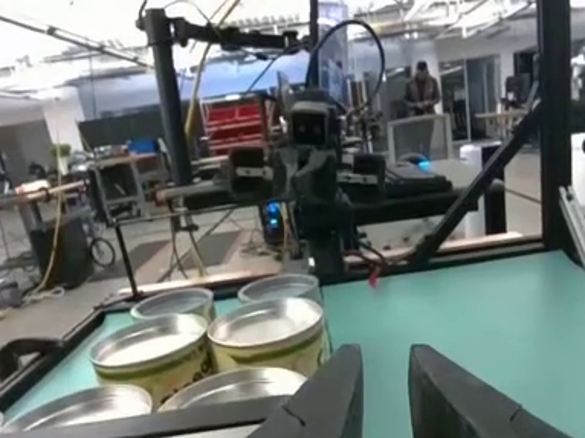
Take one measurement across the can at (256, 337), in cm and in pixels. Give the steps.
True span ≈ 6.5 cm
Opposite edges: (208, 337), (327, 337)
Apparent span = 327 - 208 = 119 px
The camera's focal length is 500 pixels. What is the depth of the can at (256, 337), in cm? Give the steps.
Depth = focal length × true span / apparent span = 500 × 6.5 / 119 = 27.3 cm
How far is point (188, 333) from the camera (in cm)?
28.1
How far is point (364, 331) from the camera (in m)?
0.587
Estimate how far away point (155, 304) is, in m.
0.398
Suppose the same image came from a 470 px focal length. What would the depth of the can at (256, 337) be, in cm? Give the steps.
Depth = focal length × true span / apparent span = 470 × 6.5 / 119 = 25.7 cm
